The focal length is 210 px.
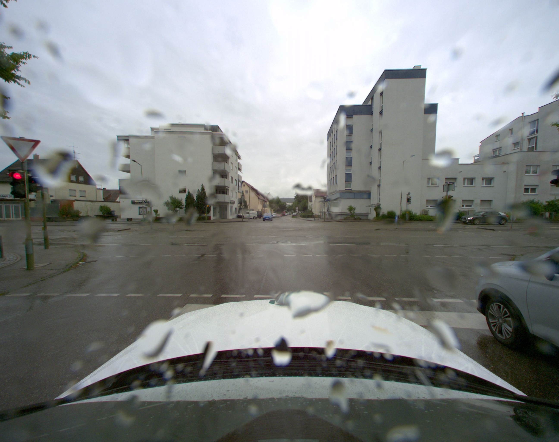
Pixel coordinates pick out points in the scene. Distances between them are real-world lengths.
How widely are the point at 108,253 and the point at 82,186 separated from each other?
4203 centimetres

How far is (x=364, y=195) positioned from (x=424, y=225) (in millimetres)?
14878

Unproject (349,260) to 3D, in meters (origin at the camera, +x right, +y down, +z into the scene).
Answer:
(2.45, 1.50, 7.79)

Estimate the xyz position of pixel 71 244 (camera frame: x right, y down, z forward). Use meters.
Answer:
(-13.88, 1.57, 13.72)

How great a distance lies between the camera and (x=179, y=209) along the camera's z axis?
117 ft

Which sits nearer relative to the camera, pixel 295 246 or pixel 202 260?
pixel 202 260

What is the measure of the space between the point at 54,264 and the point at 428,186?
39.1 metres

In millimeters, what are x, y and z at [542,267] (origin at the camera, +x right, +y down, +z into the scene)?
(2738, 492, 2208)

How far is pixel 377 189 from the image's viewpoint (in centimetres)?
3336

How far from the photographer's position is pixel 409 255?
892cm

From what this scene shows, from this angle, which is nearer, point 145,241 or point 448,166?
point 145,241

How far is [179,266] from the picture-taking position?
7.19 meters

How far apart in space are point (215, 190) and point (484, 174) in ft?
141

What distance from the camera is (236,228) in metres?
22.4

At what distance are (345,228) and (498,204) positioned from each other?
2774cm

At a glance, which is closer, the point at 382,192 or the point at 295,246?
the point at 295,246

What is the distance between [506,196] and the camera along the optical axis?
31.0 meters

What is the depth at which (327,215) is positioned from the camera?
39484 mm

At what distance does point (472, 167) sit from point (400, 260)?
3457 cm

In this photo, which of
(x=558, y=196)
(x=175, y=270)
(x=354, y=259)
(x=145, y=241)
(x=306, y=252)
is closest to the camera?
(x=175, y=270)

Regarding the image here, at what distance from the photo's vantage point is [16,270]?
6.73m

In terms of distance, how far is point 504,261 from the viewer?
272cm

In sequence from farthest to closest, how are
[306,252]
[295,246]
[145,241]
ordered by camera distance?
[145,241] → [295,246] → [306,252]
